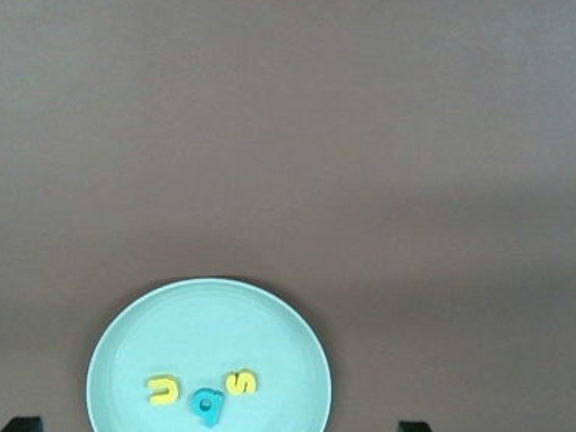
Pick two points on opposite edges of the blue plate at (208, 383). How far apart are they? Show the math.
True size: about 19.7 cm
Edge pixels: (87, 391), (330, 391)
Apparent size = 330 - 87 = 243 px
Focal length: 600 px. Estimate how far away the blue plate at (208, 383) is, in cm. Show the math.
Distance from the camera = focal length * true size / apparent size = 600 * 19.7 / 243 = 48.6 cm
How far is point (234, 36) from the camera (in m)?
0.455
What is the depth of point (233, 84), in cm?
46.2
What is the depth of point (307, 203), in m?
0.482
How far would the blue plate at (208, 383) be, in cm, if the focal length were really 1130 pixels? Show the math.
Distance from the camera = focal length * true size / apparent size = 1130 * 19.7 / 243 = 91.6 cm
